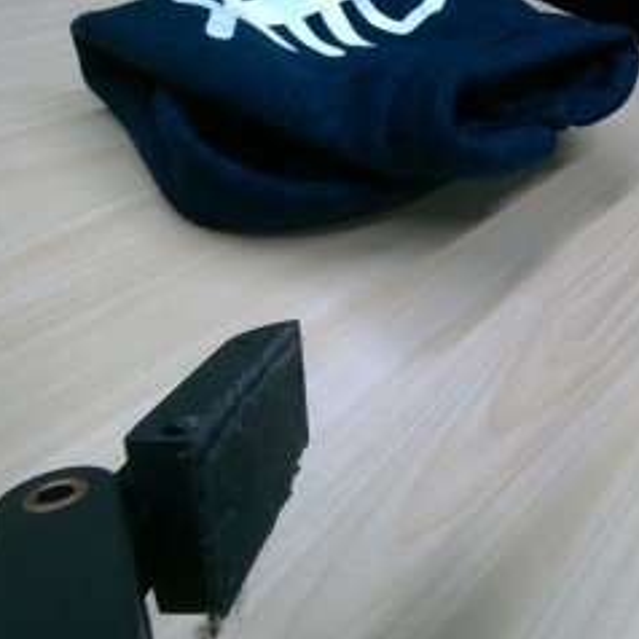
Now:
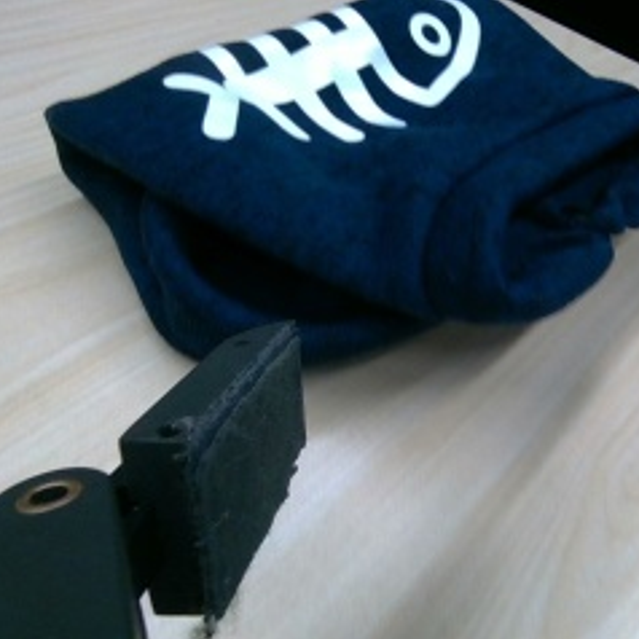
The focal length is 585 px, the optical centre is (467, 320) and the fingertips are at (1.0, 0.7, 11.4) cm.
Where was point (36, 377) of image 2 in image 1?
[64, 230]
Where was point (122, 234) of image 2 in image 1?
[136, 127]
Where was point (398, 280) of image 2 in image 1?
[368, 136]
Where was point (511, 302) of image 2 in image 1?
[457, 145]
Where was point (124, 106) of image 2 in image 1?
[139, 13]
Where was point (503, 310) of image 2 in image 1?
[451, 153]
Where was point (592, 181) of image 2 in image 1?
[543, 95]
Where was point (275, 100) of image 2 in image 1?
[267, 22]
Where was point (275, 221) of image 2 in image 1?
[266, 94]
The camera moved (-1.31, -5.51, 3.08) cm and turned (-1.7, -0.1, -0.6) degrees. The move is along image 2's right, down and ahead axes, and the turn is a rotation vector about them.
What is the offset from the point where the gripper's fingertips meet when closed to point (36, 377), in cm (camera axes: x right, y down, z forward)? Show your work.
Match in image 1: (64, 230)
Lens distortion: small
Without the rotation = (64, 230) rotated by (1.7, 0.1, 0.6) degrees = (64, 208)
Shift in y = 208 - 377 = -169 px
Pixels from centre = 208 - 320 = -112 px
Depth = (focal length * move down - pixels from centre * move ahead) / shift = (585 * (-5.51) - (-112) * 3.08) / (-169) = (-3223.35 - (-344.96)) / (-169) = -2878.39 / (-169) = 17.0 cm
Right of the camera ~ -12.7 cm
Down from the camera ~ 1.7 cm
From the fingertips = (right, down, depth) - fingertips = (-12.7, 1.7, 17.0) - (1.0, 0.7, 11.4) = (-13.7, 1.0, 5.6) cm
Between the fingers? no
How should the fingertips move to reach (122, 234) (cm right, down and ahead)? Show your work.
Match in image 1: (136, 127)
Lens distortion: small
Without the rotation = (136, 127) rotated by (1.7, 0.1, 0.6) degrees = (136, 104)
Shift in y = 104 - 234 = -130 px
Pixels from centre = 104 - 320 = -216 px
Depth = (focal length * move down - pixels from centre * move ahead) / shift = (585 * (-5.51) - (-216) * 3.08) / (-130) = (-3223.35 - (-665.28)) / (-130) = -2558.07 / (-130) = 19.7 cm
Right of the camera = (x - centre x) * depth / focal length = (122 - 467) * 19.7 / 585 = -11.6 cm
Down from the camera = (y - centre y) * depth / focal length = (234 - 320) * 19.7 / 585 = -2.9 cm
From the fingertips = (right, down, depth) - fingertips = (-11.6, -2.9, 19.7) - (1.0, 0.7, 11.4) = (-12.6, -3.6, 8.3) cm
Between the fingers? no
